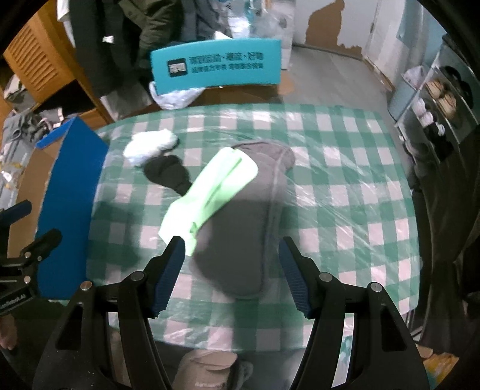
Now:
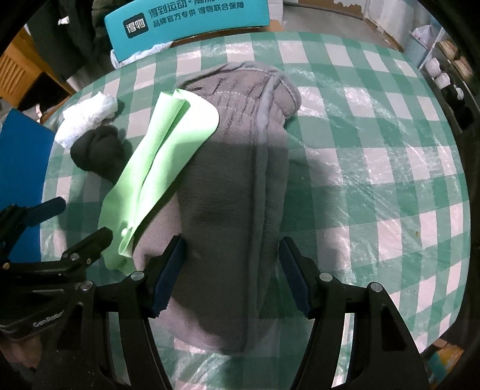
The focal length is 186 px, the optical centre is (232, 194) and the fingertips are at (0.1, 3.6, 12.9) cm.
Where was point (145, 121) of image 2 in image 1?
[197, 156]
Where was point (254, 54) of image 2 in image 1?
[270, 121]
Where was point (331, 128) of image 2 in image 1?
[311, 173]
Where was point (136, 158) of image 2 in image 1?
[203, 182]
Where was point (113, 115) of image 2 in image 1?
[172, 147]
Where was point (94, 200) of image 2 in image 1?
[156, 204]
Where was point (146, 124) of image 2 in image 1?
[198, 159]
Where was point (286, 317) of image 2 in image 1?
[283, 278]
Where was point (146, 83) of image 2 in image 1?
[197, 129]
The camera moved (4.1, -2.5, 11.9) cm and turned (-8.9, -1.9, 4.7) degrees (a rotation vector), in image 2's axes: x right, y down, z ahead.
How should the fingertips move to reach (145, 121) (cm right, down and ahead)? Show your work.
In image 1: (197, 156)
Lens distortion: too large to triangulate
Estimated depth ≈ 17.3 cm
Right of the camera ≈ -9.4 cm
Down from the camera ≈ -7.9 cm
From the fingertips = (right, down, depth) - fingertips = (-9.4, -7.9, 17.3) - (0.1, 3.6, 12.9) = (-9.5, -11.5, 4.4) cm
Between the fingers? no
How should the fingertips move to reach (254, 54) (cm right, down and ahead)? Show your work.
In image 1: (270, 121)
Lens distortion: too large to triangulate
Estimated depth ≈ 16.1 cm
Right of the camera ≈ 2.4 cm
Down from the camera ≈ -15.4 cm
From the fingertips = (right, down, depth) - fingertips = (2.4, -15.4, 16.1) - (0.1, 3.6, 12.9) = (2.3, -19.0, 3.2) cm
Between the fingers? no
